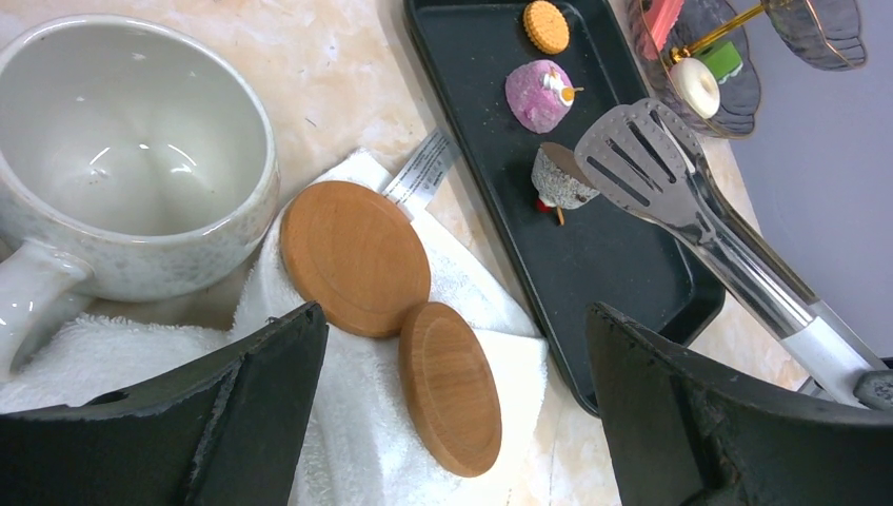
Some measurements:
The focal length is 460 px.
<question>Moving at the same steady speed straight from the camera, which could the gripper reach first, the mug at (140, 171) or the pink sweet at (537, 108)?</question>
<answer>the mug</answer>
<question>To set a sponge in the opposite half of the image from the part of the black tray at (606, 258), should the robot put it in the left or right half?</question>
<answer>left</answer>
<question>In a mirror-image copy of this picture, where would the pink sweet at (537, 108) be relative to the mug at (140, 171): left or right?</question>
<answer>left</answer>
